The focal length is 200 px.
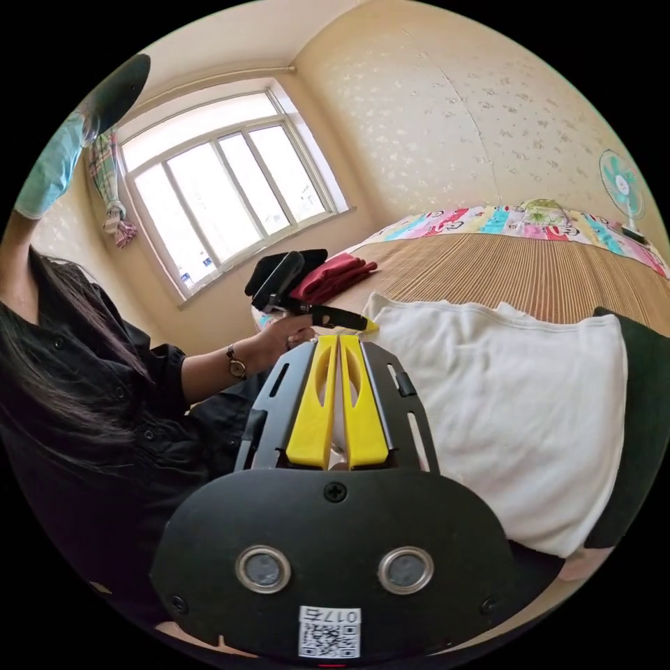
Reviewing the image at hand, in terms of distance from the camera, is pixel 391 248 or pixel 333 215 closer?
pixel 391 248

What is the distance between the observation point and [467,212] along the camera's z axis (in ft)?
3.639

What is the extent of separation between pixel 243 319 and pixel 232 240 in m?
0.807

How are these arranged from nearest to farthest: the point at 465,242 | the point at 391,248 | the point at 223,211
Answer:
the point at 465,242 < the point at 391,248 < the point at 223,211

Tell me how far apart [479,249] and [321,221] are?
165.9 cm

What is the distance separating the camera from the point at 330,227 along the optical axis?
6.195ft

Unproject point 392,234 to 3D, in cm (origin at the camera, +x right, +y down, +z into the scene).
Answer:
(44.4, -83.0, 135.0)

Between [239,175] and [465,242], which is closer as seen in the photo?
[465,242]

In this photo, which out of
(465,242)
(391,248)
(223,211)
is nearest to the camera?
(465,242)

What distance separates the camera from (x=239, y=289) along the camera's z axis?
167.9 cm

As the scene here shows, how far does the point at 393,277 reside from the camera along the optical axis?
74.3 centimetres

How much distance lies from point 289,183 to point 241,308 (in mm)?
1473

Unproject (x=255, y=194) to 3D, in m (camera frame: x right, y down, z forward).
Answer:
(-0.825, -1.508, 1.579)

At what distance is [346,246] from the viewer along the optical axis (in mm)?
2013

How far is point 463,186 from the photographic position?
111.9cm

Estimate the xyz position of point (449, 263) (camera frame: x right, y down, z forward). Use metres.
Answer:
(0.438, -0.300, 0.645)

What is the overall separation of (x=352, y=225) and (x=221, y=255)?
1423 millimetres

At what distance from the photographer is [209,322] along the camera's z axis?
5.316ft

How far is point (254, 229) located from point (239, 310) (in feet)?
2.795

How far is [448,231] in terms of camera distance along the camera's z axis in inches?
36.73

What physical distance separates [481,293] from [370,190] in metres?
2.117

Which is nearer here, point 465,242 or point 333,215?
point 465,242

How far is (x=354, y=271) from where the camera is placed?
0.816m
